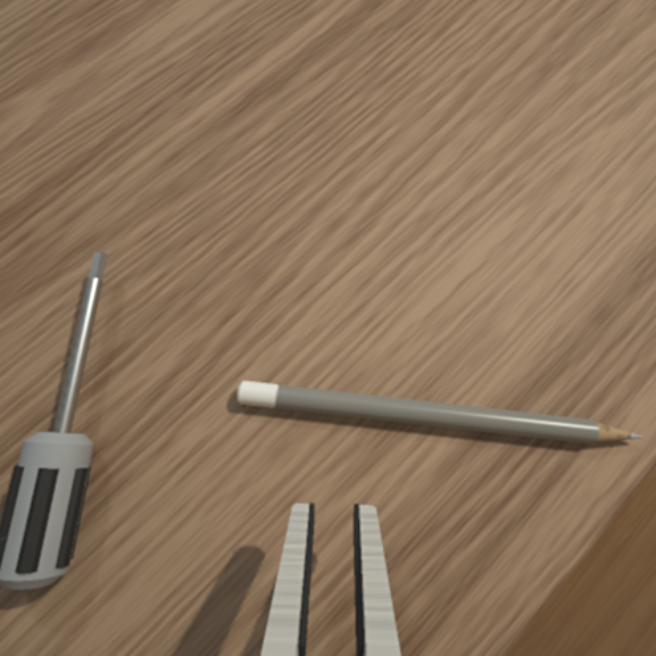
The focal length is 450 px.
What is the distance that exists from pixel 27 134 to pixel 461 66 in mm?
187

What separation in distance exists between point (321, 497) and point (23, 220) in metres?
0.155

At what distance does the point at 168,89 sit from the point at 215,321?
10.7 centimetres

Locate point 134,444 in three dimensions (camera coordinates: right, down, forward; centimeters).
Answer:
(-6.6, 4.0, 15.6)

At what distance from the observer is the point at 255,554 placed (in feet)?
0.484

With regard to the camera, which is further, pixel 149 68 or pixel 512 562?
pixel 149 68

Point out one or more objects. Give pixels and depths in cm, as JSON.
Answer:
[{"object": "screwdriver", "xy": [51, 476], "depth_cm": 13.5}, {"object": "pen", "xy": [428, 412], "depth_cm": 14.9}]

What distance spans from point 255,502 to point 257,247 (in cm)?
9.2

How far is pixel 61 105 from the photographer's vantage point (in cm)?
19.1

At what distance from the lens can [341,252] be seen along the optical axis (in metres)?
0.172

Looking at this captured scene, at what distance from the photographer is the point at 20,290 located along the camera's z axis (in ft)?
0.560

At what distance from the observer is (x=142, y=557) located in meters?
0.148

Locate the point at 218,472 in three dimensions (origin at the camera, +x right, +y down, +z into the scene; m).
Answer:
(-0.037, 0.048, 0.154)

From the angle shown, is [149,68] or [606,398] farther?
[149,68]

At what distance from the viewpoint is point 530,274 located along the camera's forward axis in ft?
0.553

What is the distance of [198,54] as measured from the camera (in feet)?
0.643

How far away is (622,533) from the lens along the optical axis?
2.469 ft
